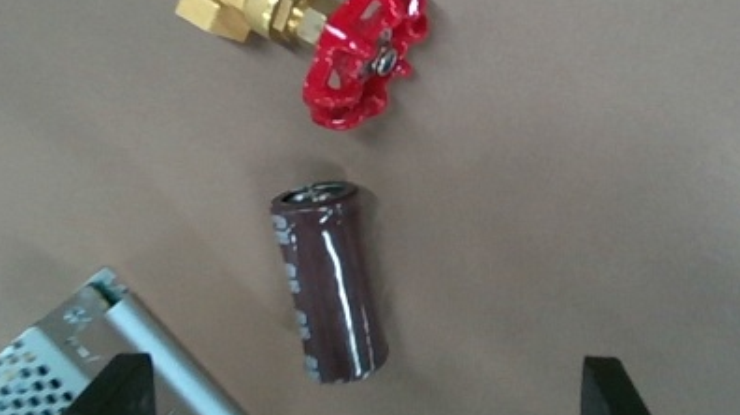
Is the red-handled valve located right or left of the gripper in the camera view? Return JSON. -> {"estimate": "left"}
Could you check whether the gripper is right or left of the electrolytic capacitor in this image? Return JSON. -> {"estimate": "right"}
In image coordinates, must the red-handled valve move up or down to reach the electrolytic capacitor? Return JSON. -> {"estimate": "down"}
